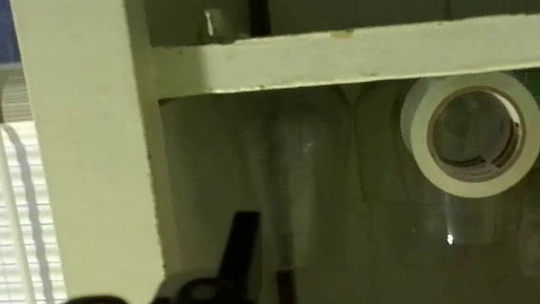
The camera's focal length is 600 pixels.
When you look at this picture and think about how far things are from the camera, which would you say is nearer, the point at (347, 10) or the point at (84, 259)? Reply in plain English.
That would be the point at (84, 259).
Work out how far the point at (33, 0) is from the camera's viewpoint. Give it in centimetres. Reply in plain English.
That's 23.8 centimeters.
What's the camera depth reading for the point at (139, 97), in centimetres? Reply in plain English.
It's about 24.1 centimeters away.
From where this photo was taken, how far away is the point at (140, 212), in centimetres? Reply in plain English.
It's roughly 24.9 centimeters from the lens.
How far does the point at (140, 212) sit from the point at (448, 180), in centimetres? Reply in plain English.
Roughly 13.7 centimeters.
Compute the depth of the point at (128, 293) in camera coordinates. Give it in centimetres. Reply in plain English.
The camera is 25.7 centimeters from the point at (128, 293).
